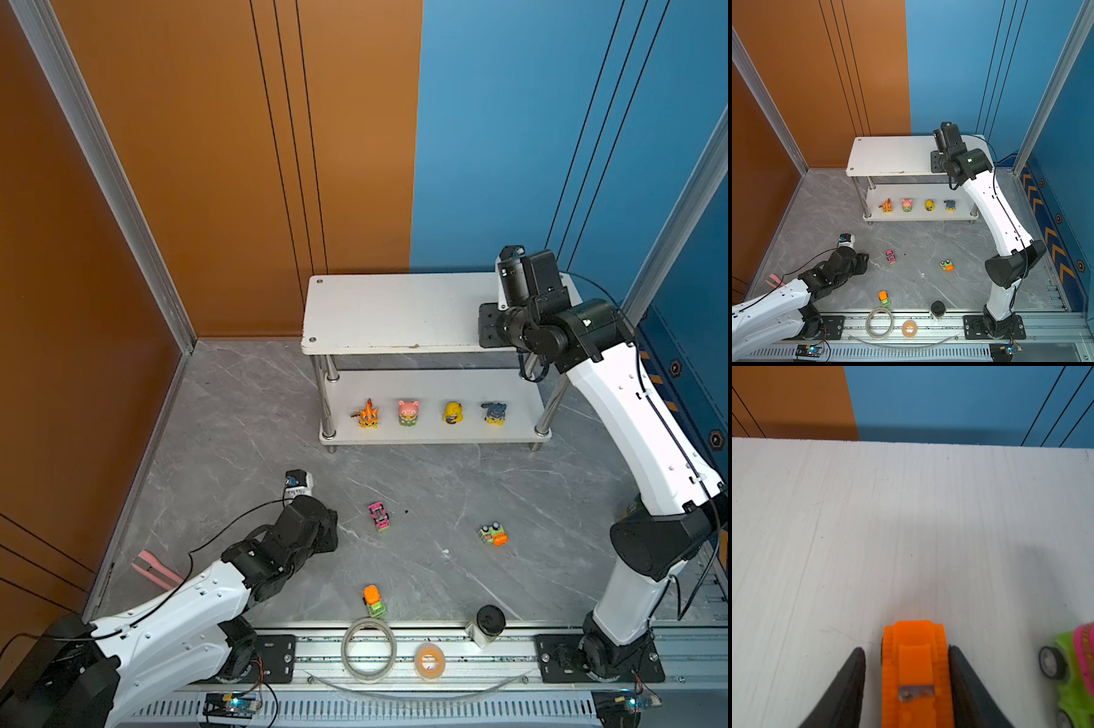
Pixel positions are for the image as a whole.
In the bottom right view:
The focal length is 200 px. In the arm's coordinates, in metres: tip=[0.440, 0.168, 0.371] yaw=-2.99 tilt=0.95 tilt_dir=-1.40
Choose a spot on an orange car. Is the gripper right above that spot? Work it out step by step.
Orange car: pixel (914, 673)
Where the gripper would land: (903, 657)
Error right in the picture ≈ 0.004 m
Error up in the picture ≈ -0.005 m
Picture right, in the arm's axes = (cos(yaw), sin(yaw)) = (cos(-2.99), sin(-2.99)) = (-0.989, -0.151)
Picture up, in the arm's axes = (-sin(yaw), cos(yaw)) = (0.151, -0.989)
Move = error right × picture right + error up × picture up = 0.004 × (-0.989, -0.151) + (-0.005) × (0.151, -0.989) = (-0.005, 0.004) m
Target = tip + move = (0.440, 0.168) + (-0.005, 0.004) = (0.435, 0.172) m
Distance to move = √((-0.005)² + 0.004²) = 0.006 m
Lined up (within 0.02 m)? 0.006 < 0.02, so yes
